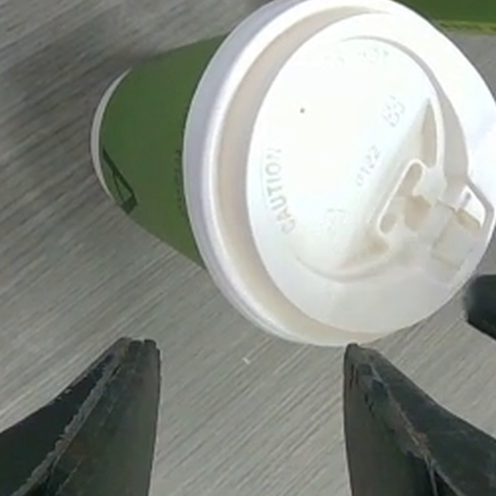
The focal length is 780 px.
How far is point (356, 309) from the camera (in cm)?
19.0
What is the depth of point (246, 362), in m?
0.328
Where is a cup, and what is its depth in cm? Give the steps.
Position in the image: (317, 151)
Edges: (210, 276), (428, 22)
Apparent span = √((428 − 210)² + (276 − 22)²) = 335 px
Real span ≈ 8.0 cm
Depth = focal length × real span / apparent span = 780 × 8.0 / 335 = 18.6 cm
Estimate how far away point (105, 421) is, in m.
0.100
